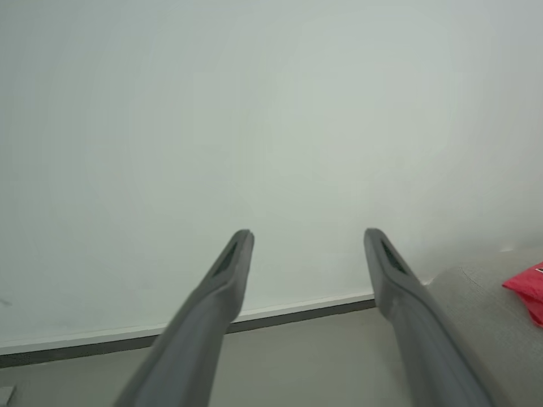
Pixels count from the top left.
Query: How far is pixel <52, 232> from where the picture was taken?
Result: The camera is 21.3 inches from pixel <52, 232>.
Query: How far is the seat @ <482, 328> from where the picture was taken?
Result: The camera is 17.6 inches from the seat @ <482, 328>.
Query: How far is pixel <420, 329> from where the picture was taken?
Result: The camera is 2.4 inches from pixel <420, 329>.
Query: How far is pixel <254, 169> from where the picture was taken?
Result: The camera is 23.0 inches from pixel <254, 169>.
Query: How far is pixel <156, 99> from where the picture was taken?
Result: The camera is 19.6 inches from pixel <156, 99>.
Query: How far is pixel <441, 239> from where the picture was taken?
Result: The camera is 31.8 inches from pixel <441, 239>.
